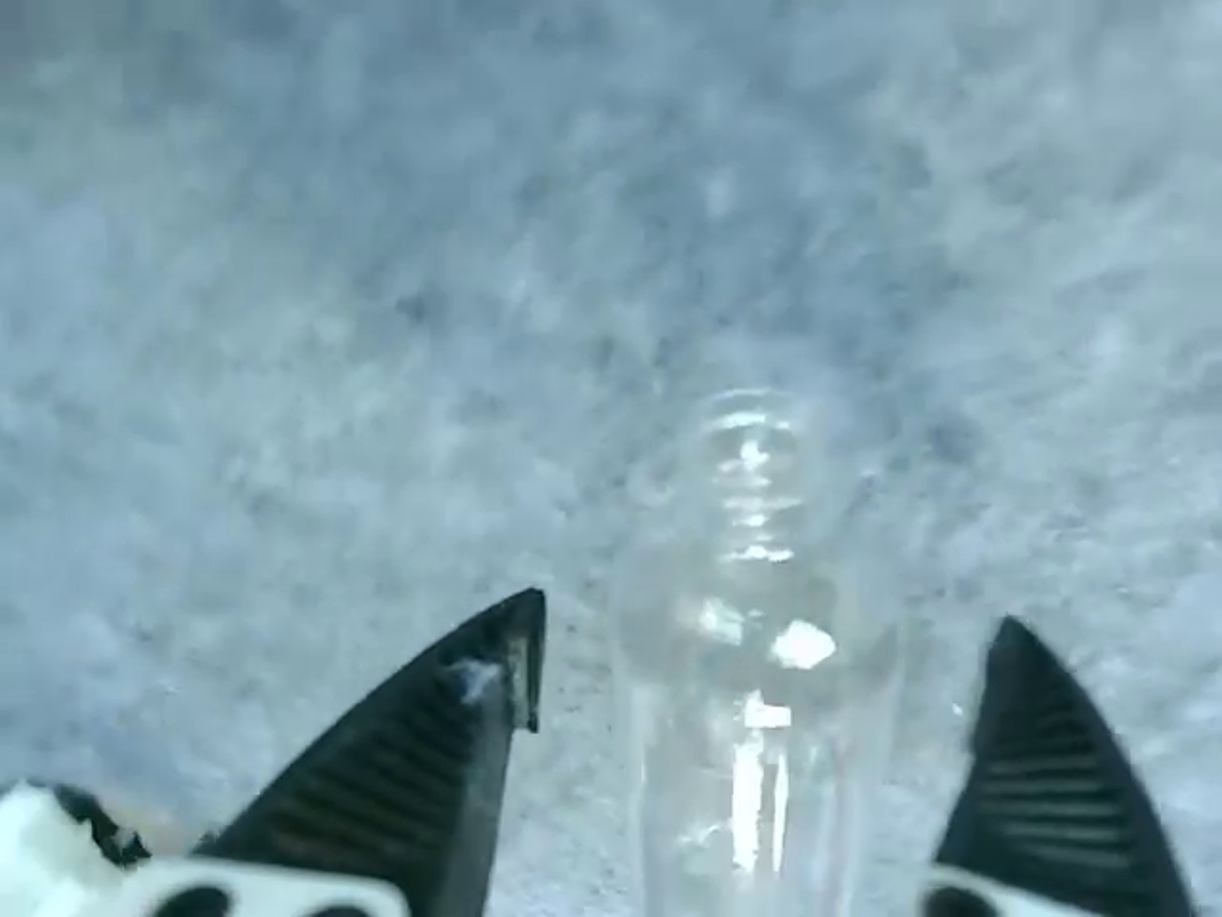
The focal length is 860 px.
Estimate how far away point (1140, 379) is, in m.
0.113
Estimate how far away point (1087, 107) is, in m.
0.098
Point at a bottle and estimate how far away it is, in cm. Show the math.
Location: (757, 660)
Edge pixels: (615, 653), (902, 653)
Apparent size = 902 - 615 = 287 px
Real size ≈ 4.9 cm
Depth = focal length · real size / apparent size = 860 · 4.9 / 287 = 14.7 cm
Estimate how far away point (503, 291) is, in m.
0.123
